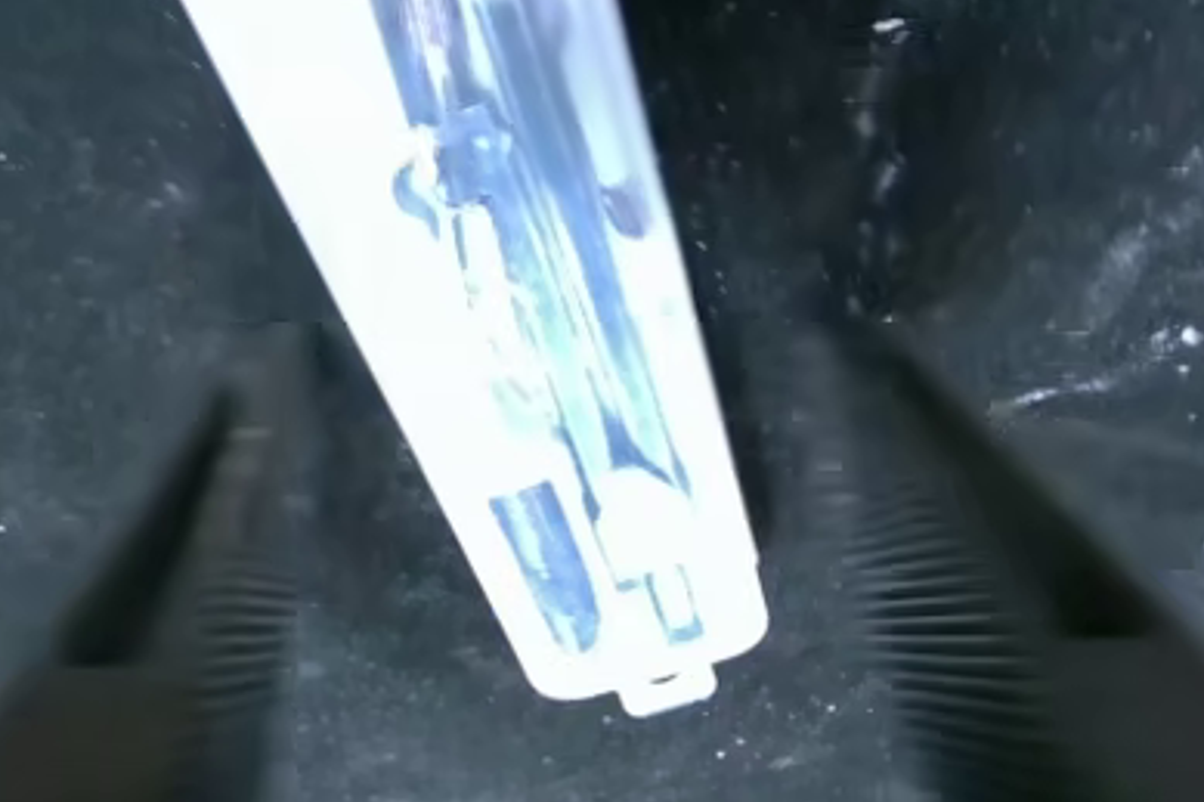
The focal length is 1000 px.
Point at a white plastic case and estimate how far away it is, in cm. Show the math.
Pixel: (465, 230)
Edge pixels: (334, 304), (647, 148)
Size in pixels = sqrt((647 - 334)^2 + (304 - 148)^2) = 350 px
True size ≈ 3.6 cm
Depth = focal length * true size / size in pixels = 1000 * 3.6 / 350 = 10.3 cm
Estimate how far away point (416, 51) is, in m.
0.092
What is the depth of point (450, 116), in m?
0.095
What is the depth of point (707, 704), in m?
0.174
